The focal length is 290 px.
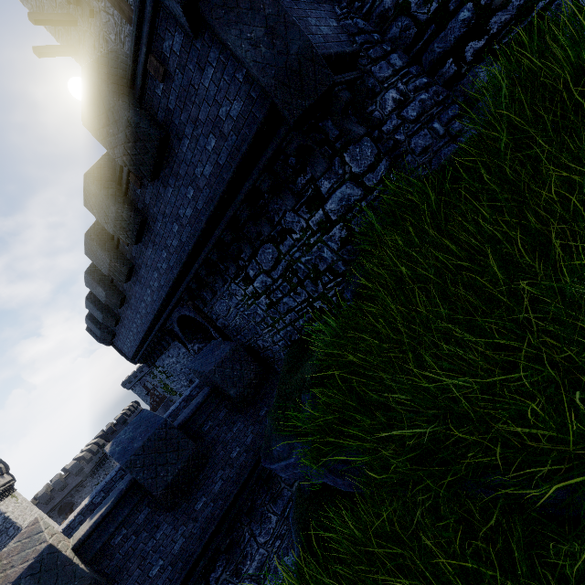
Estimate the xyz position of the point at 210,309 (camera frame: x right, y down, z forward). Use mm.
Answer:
(-2969, 614, 10617)

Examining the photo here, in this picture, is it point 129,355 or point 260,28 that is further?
point 129,355

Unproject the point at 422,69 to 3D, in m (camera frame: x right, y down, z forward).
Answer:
(2.64, -4.52, 5.92)

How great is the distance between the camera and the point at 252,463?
9.06 metres

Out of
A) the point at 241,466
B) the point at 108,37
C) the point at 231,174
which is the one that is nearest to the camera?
the point at 231,174

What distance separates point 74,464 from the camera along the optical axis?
4591cm

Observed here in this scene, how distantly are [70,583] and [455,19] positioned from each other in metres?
13.1

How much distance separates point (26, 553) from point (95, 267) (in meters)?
9.72

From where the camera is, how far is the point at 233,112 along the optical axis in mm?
5008

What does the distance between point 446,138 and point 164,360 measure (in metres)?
17.3

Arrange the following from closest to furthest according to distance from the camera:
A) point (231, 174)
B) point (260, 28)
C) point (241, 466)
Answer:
point (260, 28)
point (231, 174)
point (241, 466)

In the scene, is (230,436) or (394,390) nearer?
(394,390)

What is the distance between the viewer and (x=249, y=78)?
4.52 meters

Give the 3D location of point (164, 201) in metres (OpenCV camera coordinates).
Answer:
(-3.28, -2.32, 7.48)

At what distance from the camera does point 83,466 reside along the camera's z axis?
4722 cm

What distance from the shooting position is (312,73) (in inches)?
170

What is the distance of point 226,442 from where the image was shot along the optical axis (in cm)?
894

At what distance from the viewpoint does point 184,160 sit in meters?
6.26

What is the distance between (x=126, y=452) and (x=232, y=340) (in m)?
4.76

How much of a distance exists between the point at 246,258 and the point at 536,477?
22.7 feet

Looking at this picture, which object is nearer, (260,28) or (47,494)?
(260,28)

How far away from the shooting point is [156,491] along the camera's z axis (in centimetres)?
719

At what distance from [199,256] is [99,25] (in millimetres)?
11072
